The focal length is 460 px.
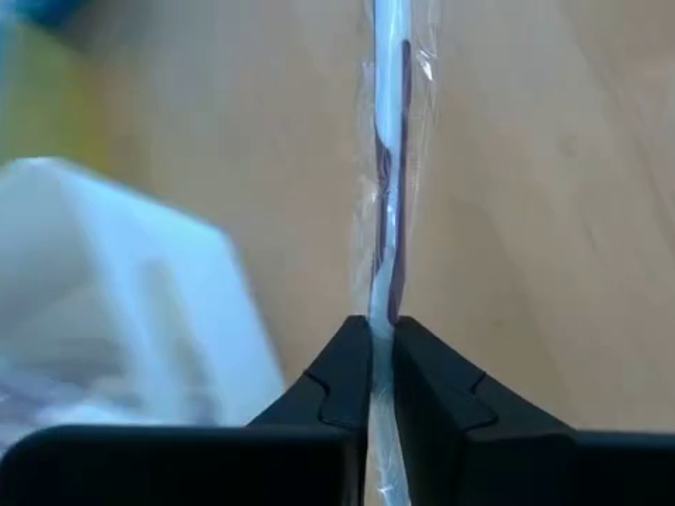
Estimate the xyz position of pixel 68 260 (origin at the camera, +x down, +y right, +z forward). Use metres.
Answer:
(0.003, -0.100, 0.167)

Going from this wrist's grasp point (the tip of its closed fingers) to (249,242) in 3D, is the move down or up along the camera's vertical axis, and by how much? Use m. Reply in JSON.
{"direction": "up", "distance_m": 0.025}

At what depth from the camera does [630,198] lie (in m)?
0.150

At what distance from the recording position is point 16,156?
0.174 metres

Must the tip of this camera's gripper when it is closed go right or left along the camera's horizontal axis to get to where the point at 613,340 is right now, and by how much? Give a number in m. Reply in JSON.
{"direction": "right", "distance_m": 0.081}

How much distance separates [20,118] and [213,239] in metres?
0.091

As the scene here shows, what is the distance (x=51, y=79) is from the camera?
210mm

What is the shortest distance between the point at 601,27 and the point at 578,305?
9.7 centimetres

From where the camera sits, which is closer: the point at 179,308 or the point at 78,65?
the point at 179,308

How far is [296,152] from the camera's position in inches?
7.64

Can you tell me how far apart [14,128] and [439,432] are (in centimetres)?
19.6

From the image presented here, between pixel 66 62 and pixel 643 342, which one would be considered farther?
pixel 66 62

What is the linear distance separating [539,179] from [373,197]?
0.198 feet

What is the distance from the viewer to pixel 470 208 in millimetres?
167

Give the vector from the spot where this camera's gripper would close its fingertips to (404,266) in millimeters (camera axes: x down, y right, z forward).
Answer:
(-15, 16, 65)

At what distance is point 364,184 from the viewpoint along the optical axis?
18.2 cm

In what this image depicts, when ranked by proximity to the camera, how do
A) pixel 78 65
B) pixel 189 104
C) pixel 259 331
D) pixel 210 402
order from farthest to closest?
pixel 78 65
pixel 189 104
pixel 259 331
pixel 210 402

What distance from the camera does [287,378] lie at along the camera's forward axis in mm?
186

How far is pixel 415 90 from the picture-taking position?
0.585ft

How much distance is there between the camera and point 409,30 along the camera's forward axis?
0.181m

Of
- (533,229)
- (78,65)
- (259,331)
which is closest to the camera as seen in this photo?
(533,229)

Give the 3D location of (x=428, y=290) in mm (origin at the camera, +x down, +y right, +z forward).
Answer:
(14, 34, 170)

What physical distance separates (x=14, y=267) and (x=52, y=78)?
0.101 metres

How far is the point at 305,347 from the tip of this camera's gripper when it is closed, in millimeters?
81

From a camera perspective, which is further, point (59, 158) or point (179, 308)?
point (59, 158)

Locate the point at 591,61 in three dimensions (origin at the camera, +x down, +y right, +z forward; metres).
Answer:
(-0.066, 0.088, 0.157)

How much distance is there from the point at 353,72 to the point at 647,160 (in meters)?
0.112
